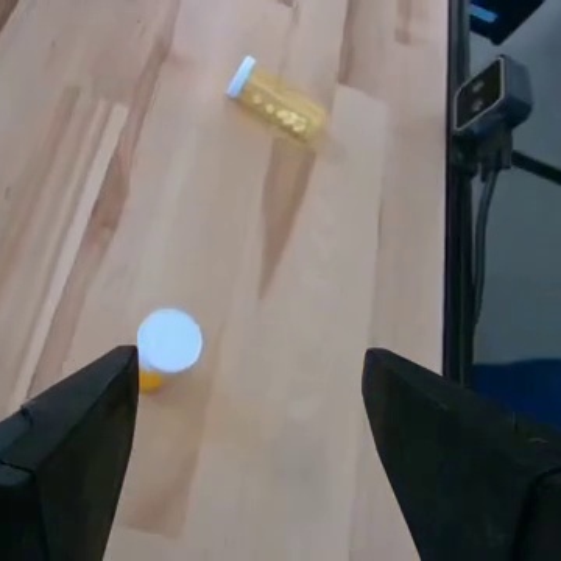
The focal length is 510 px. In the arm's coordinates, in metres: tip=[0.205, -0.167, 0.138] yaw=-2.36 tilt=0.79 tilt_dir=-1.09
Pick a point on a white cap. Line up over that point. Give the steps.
White cap: at (169, 335)
Spot straight below the gripper: (145, 440)
Offset right in the picture ≈ -0.003 m
Offset up in the picture ≈ 0.034 m
Picture right, in the arm's axes = (cos(yaw), sin(yaw)) = (cos(-2.36), sin(-2.36)) = (-0.710, -0.704)
Picture up, in the arm's axes = (-sin(yaw), cos(yaw)) = (0.704, -0.710)
Move = offset right × picture right + offset up × picture up = -0.003 × (-0.710, -0.704) + 0.034 × (0.704, -0.710) = (0.026, -0.022) m
Target = tip + move = (0.205, -0.167) + (0.026, -0.022) = (0.231, -0.189) m
Length of the move = √(0.026² + (-0.022)²) = 0.034 m
Lined up already (within 0.02 m)? 0.034 ≥ 0.02, so no
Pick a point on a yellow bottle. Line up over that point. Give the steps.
Yellow bottle: at (259, 91)
Spot straight below the gripper: (145, 440)
Offset right in the picture ≈ 0.063 m
Offset up in the picture ≈ 0.230 m
Picture right, in the arm's axes = (cos(yaw), sin(yaw)) = (cos(-2.36), sin(-2.36)) = (-0.710, -0.704)
Picture up, in the arm's axes = (-sin(yaw), cos(yaw)) = (0.704, -0.710)
Move = offset right × picture right + offset up × picture up = 0.063 × (-0.710, -0.704) + 0.230 × (0.704, -0.710) = (0.117, -0.208) m
Target = tip + move = (0.205, -0.167) + (0.117, -0.208) = (0.322, -0.375) m
Length of the move = √(0.117² + (-0.208)²) = 0.239 m
Lined up already (within 0.02 m)? 0.239 ≥ 0.02, so no
